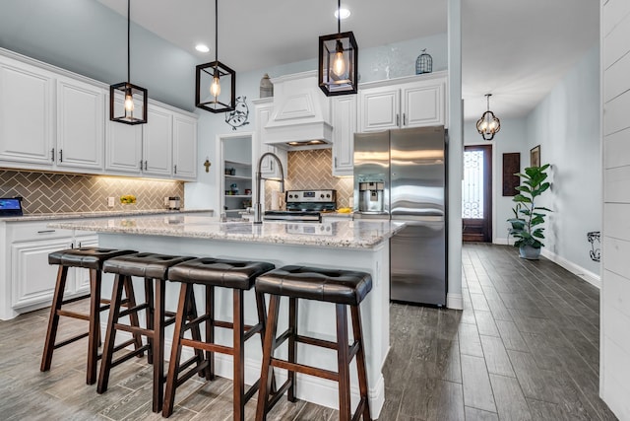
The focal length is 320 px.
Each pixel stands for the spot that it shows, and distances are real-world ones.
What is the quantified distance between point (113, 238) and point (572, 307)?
4.26m

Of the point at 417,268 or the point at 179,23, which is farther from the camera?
the point at 179,23

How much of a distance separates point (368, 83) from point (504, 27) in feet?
5.73

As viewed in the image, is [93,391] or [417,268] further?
[417,268]

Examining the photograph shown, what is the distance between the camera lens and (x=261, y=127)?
4.75 m

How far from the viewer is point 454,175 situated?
3.31 meters

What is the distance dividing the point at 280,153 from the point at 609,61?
372 cm

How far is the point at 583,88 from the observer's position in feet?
14.9

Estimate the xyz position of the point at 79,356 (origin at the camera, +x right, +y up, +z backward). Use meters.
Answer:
(-1.64, -1.01, -2.23)

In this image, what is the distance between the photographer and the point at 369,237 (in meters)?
1.49

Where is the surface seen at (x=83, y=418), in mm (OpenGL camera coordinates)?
(-1158, -1037, -1604)

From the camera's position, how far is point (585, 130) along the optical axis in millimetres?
4469

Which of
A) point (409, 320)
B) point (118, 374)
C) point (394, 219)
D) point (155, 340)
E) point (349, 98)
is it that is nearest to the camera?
point (155, 340)

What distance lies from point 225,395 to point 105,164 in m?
3.43

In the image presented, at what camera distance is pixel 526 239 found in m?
5.88

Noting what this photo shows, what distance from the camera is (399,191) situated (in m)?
3.45

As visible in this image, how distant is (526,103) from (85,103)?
757 cm

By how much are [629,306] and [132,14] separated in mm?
5255

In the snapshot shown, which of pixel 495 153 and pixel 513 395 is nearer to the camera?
pixel 513 395

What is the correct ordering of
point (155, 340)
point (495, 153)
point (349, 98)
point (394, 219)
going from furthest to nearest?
point (495, 153), point (349, 98), point (394, 219), point (155, 340)

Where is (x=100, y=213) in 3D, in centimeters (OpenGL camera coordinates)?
(-246, -3, -369)

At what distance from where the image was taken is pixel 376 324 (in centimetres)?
168

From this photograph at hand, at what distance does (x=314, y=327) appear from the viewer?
1.78 m
